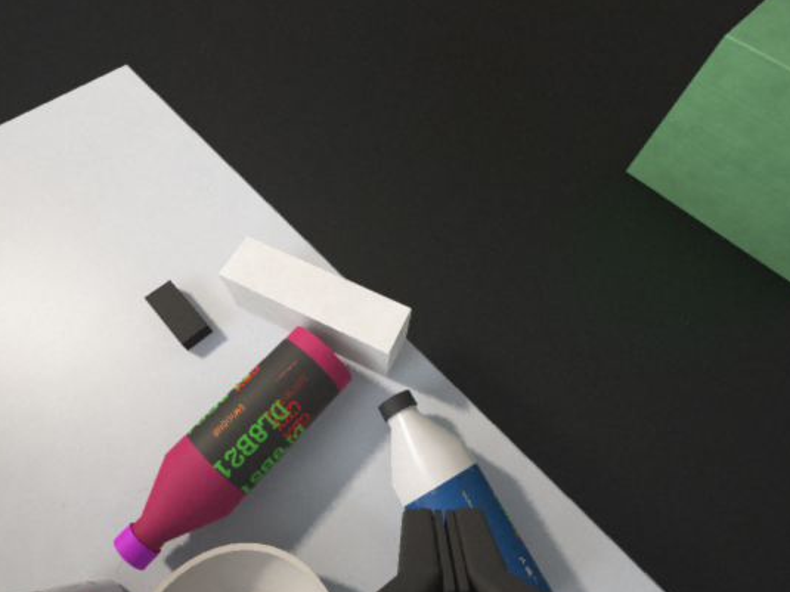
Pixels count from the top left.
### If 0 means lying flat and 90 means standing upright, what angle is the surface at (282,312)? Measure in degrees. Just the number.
89

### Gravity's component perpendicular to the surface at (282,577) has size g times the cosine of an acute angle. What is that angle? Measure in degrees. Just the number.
47

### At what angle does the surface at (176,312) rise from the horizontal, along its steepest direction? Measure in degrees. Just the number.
0

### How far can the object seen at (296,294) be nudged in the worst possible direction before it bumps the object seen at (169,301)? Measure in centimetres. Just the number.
3.2

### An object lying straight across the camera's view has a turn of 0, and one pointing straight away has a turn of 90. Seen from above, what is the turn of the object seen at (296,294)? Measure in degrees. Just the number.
25

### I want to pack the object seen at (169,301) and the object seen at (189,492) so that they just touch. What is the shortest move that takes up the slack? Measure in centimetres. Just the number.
7.1

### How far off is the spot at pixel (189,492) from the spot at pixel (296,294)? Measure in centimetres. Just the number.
16.1

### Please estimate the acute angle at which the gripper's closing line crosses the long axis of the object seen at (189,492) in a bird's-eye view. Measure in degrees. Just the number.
49

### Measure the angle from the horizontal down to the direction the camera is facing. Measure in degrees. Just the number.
64

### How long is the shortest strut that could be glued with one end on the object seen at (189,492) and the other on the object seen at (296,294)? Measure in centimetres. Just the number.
0.5

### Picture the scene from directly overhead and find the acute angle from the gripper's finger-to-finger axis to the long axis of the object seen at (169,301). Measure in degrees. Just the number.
46

